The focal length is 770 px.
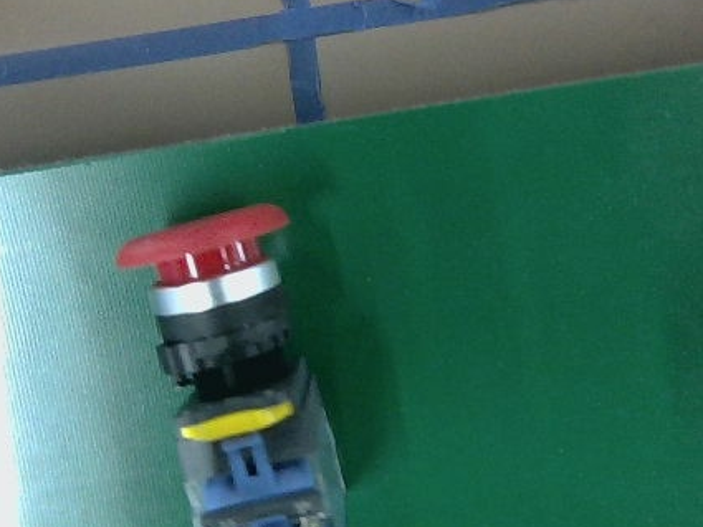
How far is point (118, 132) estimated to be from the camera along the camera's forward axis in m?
0.258

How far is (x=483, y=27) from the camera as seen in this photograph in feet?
0.845

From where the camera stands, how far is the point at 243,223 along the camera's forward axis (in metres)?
0.172

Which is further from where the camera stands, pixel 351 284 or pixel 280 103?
pixel 280 103

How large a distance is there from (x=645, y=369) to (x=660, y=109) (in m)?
0.065

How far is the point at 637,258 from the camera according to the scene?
196mm

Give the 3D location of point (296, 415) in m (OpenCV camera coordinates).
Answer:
(-0.012, 0.034, 0.170)

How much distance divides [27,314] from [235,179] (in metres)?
0.064

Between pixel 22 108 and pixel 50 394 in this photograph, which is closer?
pixel 50 394

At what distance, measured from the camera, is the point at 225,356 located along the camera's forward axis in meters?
0.170

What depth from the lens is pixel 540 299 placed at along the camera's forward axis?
0.196 metres

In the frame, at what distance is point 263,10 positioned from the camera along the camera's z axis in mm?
256

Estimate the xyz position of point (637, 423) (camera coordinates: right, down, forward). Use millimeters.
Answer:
(73, 41, 197)

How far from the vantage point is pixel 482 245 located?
195mm

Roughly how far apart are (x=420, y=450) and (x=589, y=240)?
0.225ft

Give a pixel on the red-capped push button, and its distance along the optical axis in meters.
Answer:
[227,402], 0.169 meters

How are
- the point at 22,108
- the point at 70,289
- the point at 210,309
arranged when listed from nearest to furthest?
the point at 210,309 < the point at 70,289 < the point at 22,108

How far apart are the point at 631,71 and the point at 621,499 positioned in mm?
142
